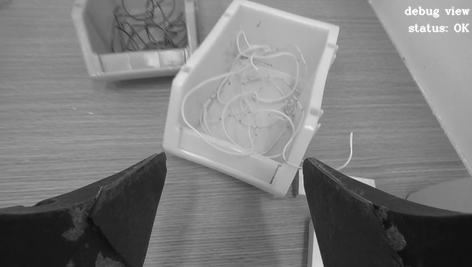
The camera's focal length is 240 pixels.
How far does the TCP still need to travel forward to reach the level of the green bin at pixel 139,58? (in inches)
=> around 5.8 in
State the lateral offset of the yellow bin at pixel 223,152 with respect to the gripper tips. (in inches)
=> left 0.4 in
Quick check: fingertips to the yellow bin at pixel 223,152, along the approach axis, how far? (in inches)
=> around 1.5 in
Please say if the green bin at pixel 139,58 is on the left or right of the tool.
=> left
